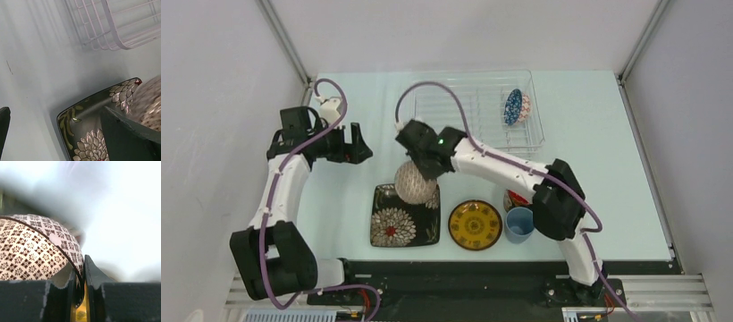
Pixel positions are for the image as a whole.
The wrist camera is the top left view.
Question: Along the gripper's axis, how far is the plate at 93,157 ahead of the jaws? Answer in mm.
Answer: 22

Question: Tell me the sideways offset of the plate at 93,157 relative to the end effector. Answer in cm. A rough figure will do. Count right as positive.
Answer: 7

